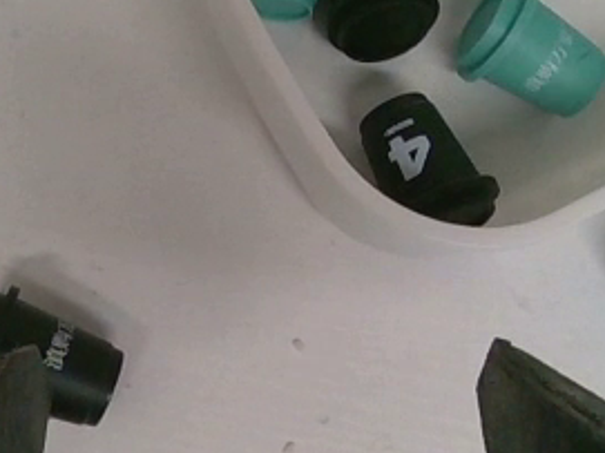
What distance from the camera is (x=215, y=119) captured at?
29.2 cm

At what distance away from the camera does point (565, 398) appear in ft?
0.388

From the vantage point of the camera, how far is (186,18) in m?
0.299

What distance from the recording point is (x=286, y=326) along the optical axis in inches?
11.00

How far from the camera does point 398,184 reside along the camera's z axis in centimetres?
27.3

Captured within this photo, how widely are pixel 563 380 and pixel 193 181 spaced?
179 millimetres

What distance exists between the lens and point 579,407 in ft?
0.377

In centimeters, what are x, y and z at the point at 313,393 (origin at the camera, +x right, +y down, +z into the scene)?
(0.3, 5.3, 27.6)

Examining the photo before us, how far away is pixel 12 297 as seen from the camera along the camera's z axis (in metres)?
0.242

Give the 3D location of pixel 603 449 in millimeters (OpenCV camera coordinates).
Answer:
(33, 25, 101)

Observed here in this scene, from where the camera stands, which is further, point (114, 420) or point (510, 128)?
point (510, 128)

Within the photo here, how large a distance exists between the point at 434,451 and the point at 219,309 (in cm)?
8.1

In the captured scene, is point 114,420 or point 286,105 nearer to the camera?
point 286,105

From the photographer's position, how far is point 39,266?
0.270 m

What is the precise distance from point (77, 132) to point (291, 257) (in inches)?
3.20

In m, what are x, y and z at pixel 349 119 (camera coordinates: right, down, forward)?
(0.015, -0.036, 0.300)

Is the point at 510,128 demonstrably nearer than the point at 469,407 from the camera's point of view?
No

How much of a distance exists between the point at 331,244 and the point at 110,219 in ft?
0.237

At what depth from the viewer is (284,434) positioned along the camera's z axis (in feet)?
0.890

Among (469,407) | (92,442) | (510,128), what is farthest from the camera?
(510,128)

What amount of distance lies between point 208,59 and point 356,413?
12.7cm

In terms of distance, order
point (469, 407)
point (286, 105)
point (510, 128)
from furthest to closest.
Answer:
1. point (510, 128)
2. point (469, 407)
3. point (286, 105)

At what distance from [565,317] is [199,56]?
0.490ft
